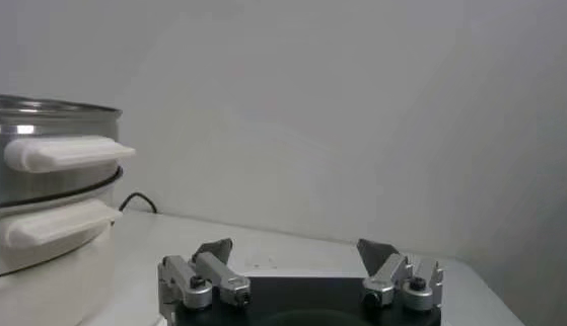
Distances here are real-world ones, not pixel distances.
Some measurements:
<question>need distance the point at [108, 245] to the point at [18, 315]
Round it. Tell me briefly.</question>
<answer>Approximately 4 inches.</answer>
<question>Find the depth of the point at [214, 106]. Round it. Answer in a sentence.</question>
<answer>I'd estimate 25 inches.</answer>
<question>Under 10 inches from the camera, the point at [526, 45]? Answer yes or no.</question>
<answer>no</answer>
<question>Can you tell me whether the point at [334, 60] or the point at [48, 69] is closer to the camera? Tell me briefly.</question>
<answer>the point at [334, 60]</answer>
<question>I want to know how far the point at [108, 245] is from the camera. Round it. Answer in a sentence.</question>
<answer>That's 15 inches.</answer>
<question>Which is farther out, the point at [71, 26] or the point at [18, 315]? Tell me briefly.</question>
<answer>Looks like the point at [71, 26].</answer>
